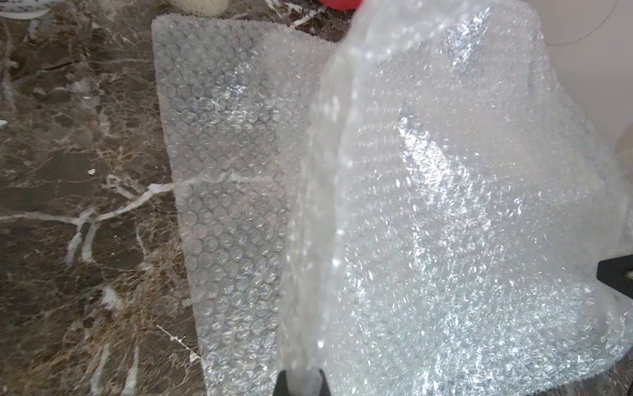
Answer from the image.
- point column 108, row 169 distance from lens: 20.5cm
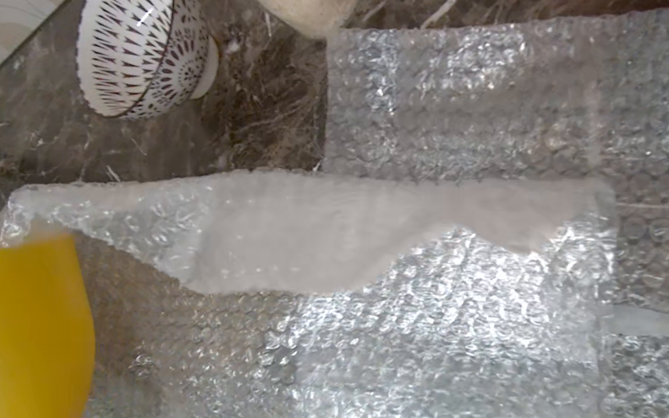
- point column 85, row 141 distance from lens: 50.0cm
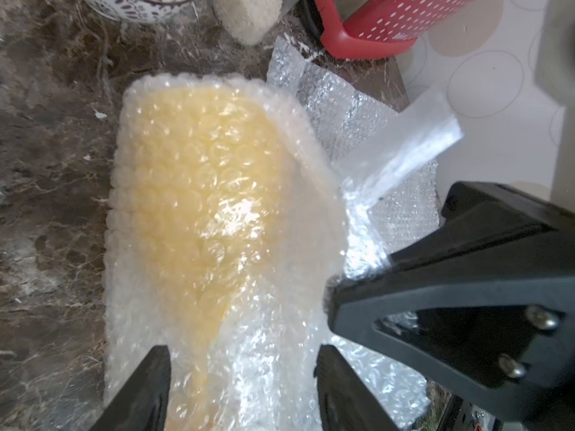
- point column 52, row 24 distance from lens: 15.7cm
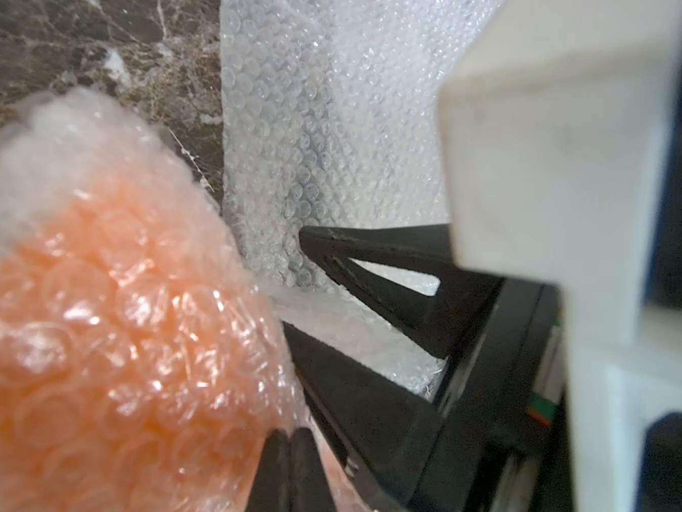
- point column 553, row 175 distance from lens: 3.7cm
